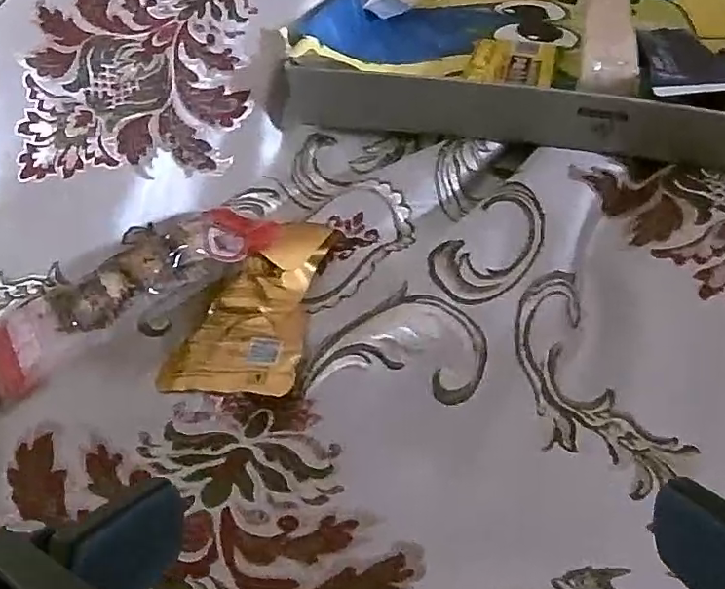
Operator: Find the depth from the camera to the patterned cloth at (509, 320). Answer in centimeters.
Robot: 28.3 cm.
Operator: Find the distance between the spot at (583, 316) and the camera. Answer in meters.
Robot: 0.285 m.
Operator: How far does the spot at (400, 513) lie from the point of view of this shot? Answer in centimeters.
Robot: 24.0 cm.
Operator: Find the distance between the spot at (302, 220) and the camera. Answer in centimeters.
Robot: 34.6 cm.
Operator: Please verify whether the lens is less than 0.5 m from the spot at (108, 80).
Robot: Yes.
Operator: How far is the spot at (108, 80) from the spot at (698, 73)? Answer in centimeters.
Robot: 31.5 cm.
